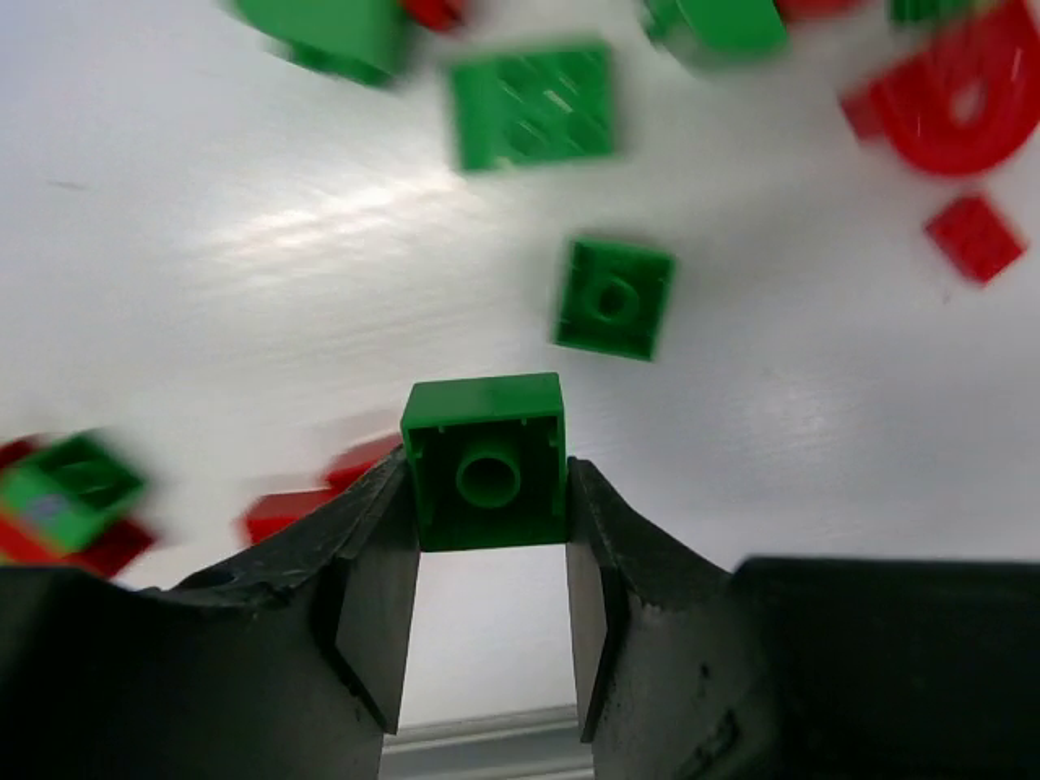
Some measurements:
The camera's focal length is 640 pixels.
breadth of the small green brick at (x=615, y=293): 3.1 cm
